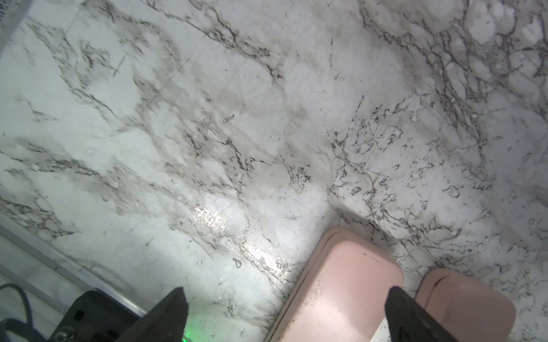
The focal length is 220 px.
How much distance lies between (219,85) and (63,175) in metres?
0.147

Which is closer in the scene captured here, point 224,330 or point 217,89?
point 217,89

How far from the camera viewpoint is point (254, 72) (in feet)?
0.586

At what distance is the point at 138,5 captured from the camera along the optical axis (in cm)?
17.3

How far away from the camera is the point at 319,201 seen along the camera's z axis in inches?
7.48

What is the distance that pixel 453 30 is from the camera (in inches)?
6.91

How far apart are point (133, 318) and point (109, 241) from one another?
2.65 inches

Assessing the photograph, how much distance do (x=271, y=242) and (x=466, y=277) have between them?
0.569 feet

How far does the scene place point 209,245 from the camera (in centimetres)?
19.3

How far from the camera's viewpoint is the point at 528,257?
19.6 cm

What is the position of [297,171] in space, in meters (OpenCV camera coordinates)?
(0.020, 0.000, 0.187)

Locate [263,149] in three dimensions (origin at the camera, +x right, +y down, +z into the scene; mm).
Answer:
(-8, -17, 185)

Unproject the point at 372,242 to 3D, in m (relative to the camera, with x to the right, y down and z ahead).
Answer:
(0.089, 0.061, 0.194)

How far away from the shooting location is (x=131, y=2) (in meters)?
0.173

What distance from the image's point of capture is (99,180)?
7.35 inches

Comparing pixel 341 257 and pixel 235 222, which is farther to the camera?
pixel 235 222

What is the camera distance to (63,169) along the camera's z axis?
7.31 inches

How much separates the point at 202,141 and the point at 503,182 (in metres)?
0.267

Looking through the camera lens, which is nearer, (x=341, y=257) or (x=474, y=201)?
(x=341, y=257)

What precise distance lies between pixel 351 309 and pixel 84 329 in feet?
0.726

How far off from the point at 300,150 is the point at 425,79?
0.117 meters
